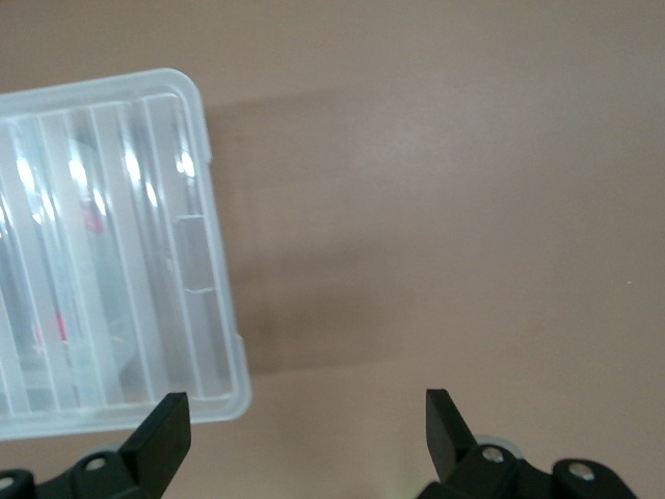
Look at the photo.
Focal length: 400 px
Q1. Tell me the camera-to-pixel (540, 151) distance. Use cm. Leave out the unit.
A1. 57.3

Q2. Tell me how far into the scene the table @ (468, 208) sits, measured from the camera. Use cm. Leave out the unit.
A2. 59.1

